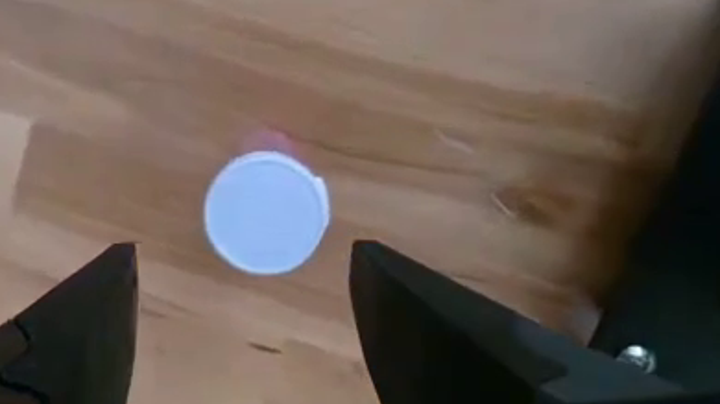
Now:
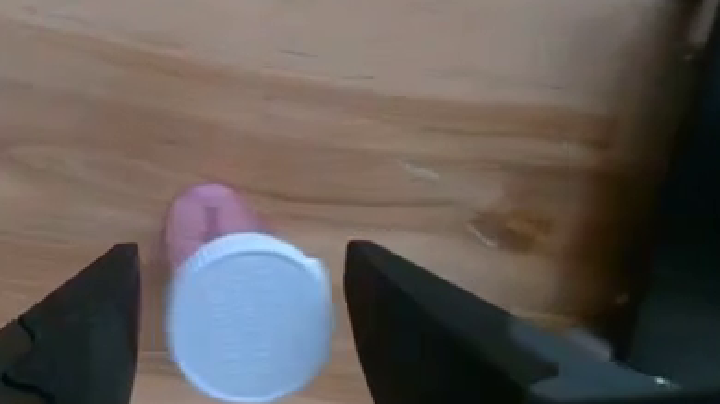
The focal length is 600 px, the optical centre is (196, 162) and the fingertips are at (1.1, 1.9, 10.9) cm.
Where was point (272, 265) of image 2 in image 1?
[282, 172]
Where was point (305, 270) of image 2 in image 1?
[311, 185]
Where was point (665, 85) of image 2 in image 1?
[701, 91]
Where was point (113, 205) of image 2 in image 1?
[192, 136]
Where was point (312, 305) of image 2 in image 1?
[312, 210]
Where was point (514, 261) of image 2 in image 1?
[531, 232]
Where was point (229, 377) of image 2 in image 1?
[250, 253]
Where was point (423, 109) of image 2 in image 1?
[465, 90]
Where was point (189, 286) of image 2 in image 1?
[222, 178]
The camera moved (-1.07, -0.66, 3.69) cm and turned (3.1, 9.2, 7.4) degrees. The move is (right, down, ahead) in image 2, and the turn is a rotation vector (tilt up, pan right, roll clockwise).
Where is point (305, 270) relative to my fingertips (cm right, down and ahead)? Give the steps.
Match in image 1: (311, 185)
Lens distortion: small
Corrected for the turn = (311, 185) rotated by (-3.1, -9.2, -7.4) degrees = (218, 208)
Shift in x = 218 - 305 = -87 px
Pixels from centre = 218 - 196 = 22 px
Depth = (focal length × move right - pixels from centre × move ahead) / shift = (600 × (-1.07) - 22 × 3.69) / (-87) = (-642 - 81.18) / (-87) = -723.18 / (-87) = 8.3 cm
Right of the camera = (x - centre x) × depth / focal length = (305 - 196) × 8.3 / 600 = 1.5 cm
Down from the camera = (y - centre y) × depth / focal length = (270 - 162) × 8.3 / 600 = 1.5 cm
Offset = (right, down, depth) - fingertips = (1.5, 1.5, 8.3) - (1.1, 1.9, 10.9) = (0.4, -0.4, -2.6) cm
Is that point where the fingertips would close? maybe
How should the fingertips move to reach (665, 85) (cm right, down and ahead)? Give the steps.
Match in image 1: (701, 91)
Lens distortion: small
Corrected for the turn = (701, 91) rotated by (-3.1, -9.2, -7.4) degrees = (543, 78)
Shift in x = 543 - 665 = -122 px
Pixels from centre = 543 - 196 = 347 px
Depth = (focal length × move right - pixels from centre × move ahead) / shift = (600 × (-1.07) - 347 × 3.69) / (-122) = (-642 - 1280.43) / (-122) = -1922.43 / (-122) = 15.8 cm
Right of the camera = (x - centre x) × depth / focal length = (665 - 196) × 15.8 / 600 = 12.4 cm
Down from the camera = (y - centre y) × depth / focal length = (85 - 162) × 15.8 / 600 = -2.0 cm
Offset = (right, down, depth) - fingertips = (12.4, -2.0, 15.8) - (1.1, 1.9, 10.9) = (11.3, -3.9, 4.9) cm
Is that point where the fingertips would close? no
